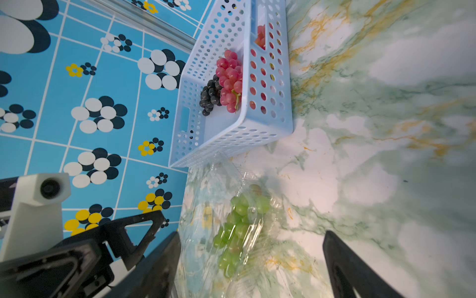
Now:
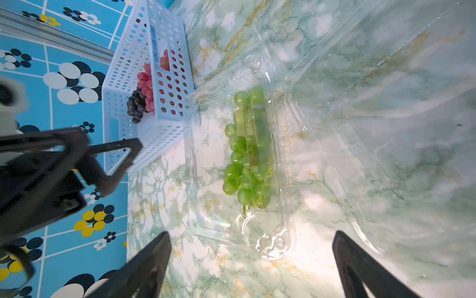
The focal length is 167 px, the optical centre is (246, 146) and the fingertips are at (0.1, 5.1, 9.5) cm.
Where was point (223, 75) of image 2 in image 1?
[357, 57]
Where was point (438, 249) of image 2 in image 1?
out of view
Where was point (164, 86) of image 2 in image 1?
[256, 70]
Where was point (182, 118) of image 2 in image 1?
[273, 120]
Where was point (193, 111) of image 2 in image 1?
[287, 112]
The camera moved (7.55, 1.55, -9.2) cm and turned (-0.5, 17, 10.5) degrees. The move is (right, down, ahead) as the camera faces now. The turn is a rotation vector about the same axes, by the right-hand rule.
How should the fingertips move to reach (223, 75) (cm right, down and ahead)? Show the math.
Match in image 1: (357, 57)
Lens distortion: small
Corrected for the turn = (357, 57) rotated by (0.5, -17, -10.5) degrees = (281, 54)
Disparity in x = 281 - 223 = 58 px
Pixels from centre = 281 - 246 = 35 px
Depth = (focal length · move right - pixels from centre · move ahead) / disparity = (167 · 7.55 - 35 · (-9.2)) / 58 = (1260.85 - (-322)) / 58 = 1582.85 / 58 = 27.3 cm
Right of the camera ≈ -3.9 cm
Down from the camera ≈ -10.8 cm
From the fingertips = (right, down, depth) - fingertips = (-3.9, -10.8, 27.3) - (0.1, 5.1, 9.5) = (-4.0, -15.9, 17.8) cm
Is that point where the fingertips would close? no
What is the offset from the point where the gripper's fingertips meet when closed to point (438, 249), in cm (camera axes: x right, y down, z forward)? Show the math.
Match in image 1: out of view, so can't triangulate
Depth by eye ≈ 12.0 cm
Right of the camera ≈ 13.8 cm
Down from the camera ≈ 7.0 cm
From the fingertips = (right, down, depth) - fingertips = (13.8, 7.0, 12.0) - (0.1, 5.1, 9.5) = (13.7, 1.9, 2.5) cm
Is that point where the fingertips would close? no
